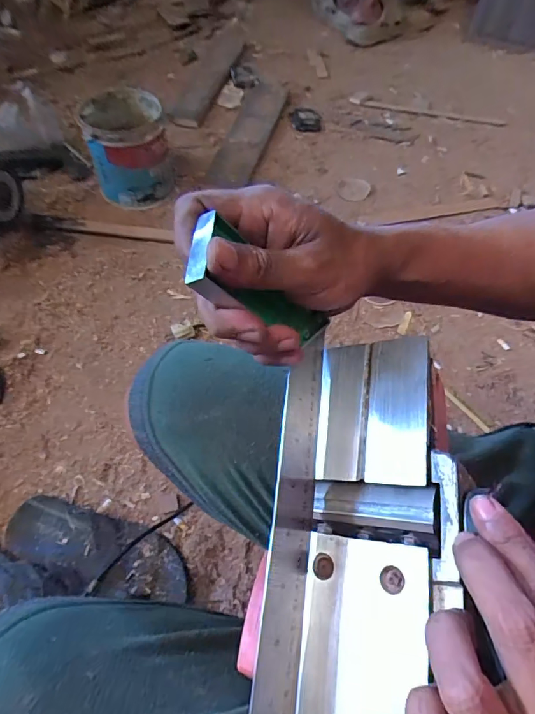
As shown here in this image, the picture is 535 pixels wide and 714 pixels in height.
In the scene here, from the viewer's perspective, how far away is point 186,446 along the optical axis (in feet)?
1.046

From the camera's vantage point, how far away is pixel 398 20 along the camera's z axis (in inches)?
75.06

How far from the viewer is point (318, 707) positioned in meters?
0.214

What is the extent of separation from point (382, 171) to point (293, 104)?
1.413 feet

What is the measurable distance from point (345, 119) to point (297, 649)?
1.517 metres

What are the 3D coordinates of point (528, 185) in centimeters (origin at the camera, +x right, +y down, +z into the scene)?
(74.2, -48.6, 120.2)

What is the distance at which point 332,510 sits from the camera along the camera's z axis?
24.9 centimetres

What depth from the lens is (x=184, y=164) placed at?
1215 millimetres

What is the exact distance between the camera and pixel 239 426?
1.038ft

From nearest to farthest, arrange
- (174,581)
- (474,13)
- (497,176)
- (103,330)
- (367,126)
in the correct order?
(174,581) < (103,330) < (497,176) < (367,126) < (474,13)

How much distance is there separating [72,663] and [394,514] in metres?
0.196

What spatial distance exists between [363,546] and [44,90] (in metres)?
1.784

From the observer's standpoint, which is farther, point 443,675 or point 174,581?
point 174,581

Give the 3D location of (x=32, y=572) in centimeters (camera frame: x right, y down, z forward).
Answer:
(-32.6, 29.9, 58.7)

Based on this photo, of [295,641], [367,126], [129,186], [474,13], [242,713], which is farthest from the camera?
[474,13]

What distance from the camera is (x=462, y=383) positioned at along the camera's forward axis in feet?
2.662

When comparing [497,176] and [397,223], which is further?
[497,176]

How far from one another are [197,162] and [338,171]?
1.363 ft

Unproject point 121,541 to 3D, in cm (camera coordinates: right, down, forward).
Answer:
(-20.9, 26.4, 60.5)

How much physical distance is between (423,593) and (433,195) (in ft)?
3.794

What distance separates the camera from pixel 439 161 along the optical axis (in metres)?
1.269

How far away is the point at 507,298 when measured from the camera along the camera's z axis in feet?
1.074

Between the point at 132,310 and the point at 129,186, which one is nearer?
the point at 132,310
